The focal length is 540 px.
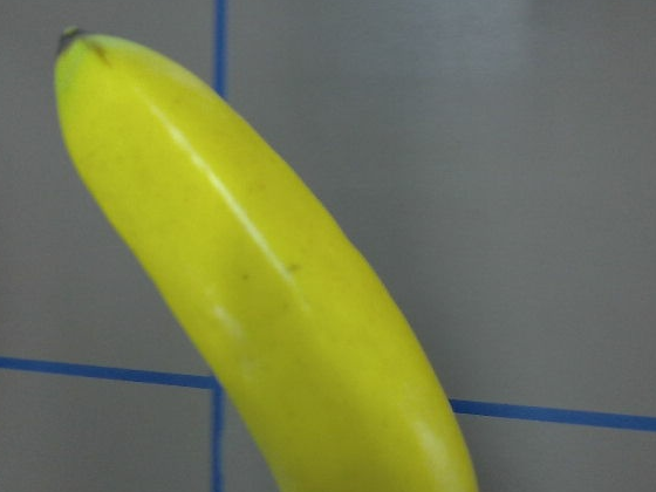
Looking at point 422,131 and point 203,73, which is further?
point 203,73

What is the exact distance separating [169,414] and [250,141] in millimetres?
375

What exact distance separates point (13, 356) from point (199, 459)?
0.187 meters

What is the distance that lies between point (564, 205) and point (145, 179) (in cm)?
33.4

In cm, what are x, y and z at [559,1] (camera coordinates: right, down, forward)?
(16.4, -17.4, 37.6)

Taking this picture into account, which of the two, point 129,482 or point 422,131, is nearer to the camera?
point 422,131

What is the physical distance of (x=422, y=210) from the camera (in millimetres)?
399

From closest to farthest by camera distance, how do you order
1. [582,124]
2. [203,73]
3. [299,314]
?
1. [299,314]
2. [582,124]
3. [203,73]

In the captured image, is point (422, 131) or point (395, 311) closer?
point (395, 311)

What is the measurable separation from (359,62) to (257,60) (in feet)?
0.265

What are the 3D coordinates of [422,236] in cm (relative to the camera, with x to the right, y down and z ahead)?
(7.0, -0.7, 40.0)

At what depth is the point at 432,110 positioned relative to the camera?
39.5cm

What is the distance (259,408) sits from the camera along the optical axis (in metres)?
0.119

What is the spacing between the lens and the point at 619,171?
37.1cm

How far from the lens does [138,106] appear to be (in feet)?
0.388

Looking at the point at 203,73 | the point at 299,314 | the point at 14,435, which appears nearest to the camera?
the point at 299,314

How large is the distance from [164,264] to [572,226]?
333 millimetres

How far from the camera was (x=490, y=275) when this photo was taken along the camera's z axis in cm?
39.1

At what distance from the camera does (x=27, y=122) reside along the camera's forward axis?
463 mm

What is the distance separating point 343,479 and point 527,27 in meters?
0.364

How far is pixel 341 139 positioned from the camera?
41.0 cm

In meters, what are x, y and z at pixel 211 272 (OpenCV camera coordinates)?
(-0.025, 0.006, 0.116)

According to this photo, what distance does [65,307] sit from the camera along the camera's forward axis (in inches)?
18.17
